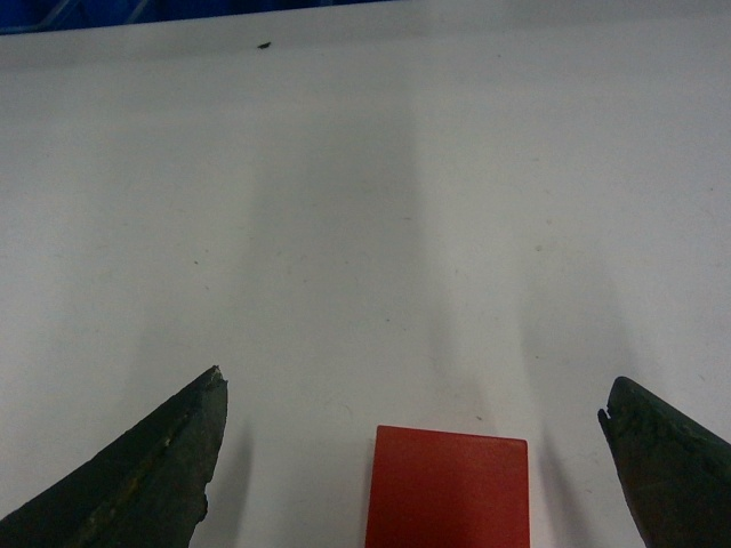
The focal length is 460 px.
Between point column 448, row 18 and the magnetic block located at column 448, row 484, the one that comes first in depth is the magnetic block located at column 448, row 484.
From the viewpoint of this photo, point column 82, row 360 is 16.0 cm away.
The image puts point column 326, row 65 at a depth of 21.6 cm.
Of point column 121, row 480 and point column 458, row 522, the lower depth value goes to point column 121, row 480.
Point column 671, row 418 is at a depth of 8.3 cm.
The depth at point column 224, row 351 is 15.6 cm.
